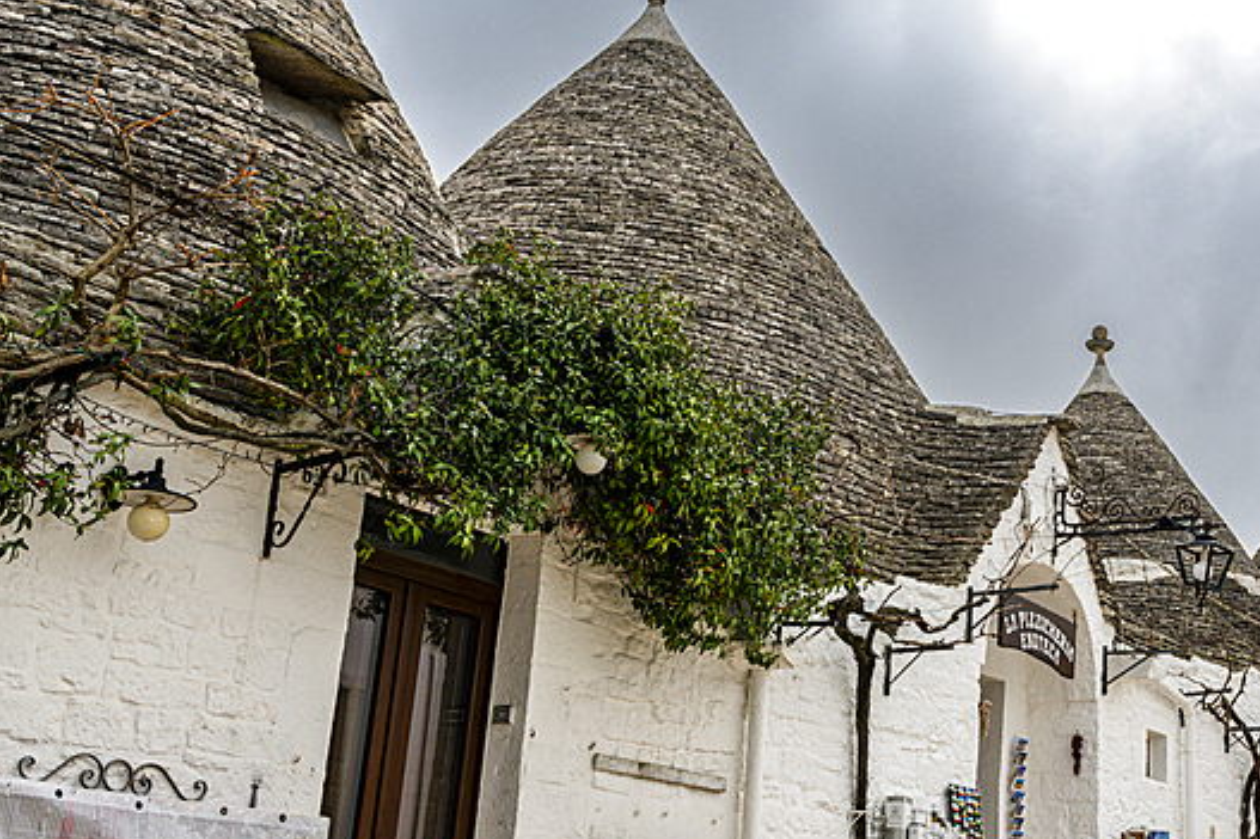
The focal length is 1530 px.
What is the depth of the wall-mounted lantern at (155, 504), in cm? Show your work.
Endpoints: (136, 538), (190, 495)
Actual span ≈ 27.0 cm
Span in the image = √((190 − 136)² + (538 − 495)²) = 69 px
Depth = focal length × actual span ÷ span in the image = 1530 × 27.0 ÷ 69 = 598.7 cm
